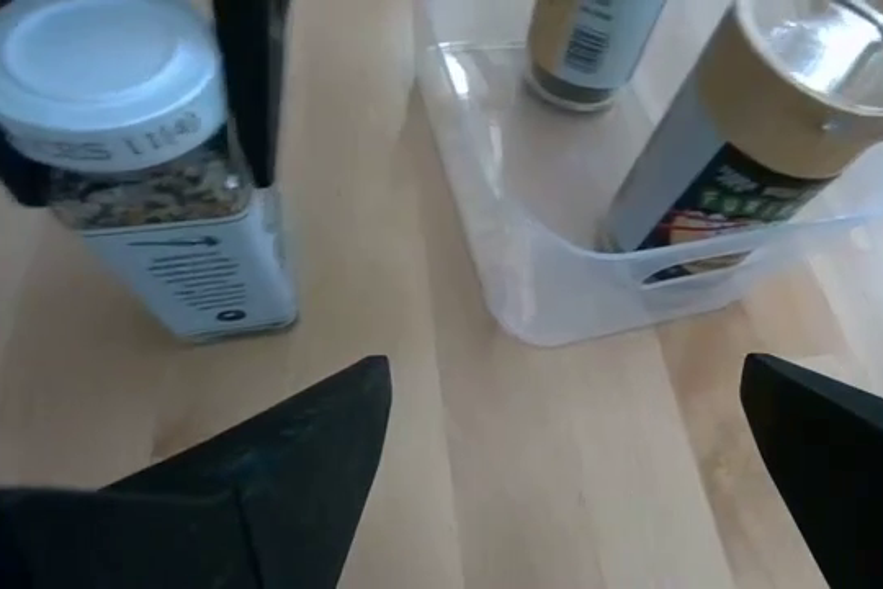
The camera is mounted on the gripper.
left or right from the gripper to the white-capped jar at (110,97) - left
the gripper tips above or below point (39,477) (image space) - above
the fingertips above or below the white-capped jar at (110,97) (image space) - below
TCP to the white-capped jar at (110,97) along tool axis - 14 millimeters
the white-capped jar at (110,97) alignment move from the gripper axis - left: 89 millimeters, then up: 56 millimeters
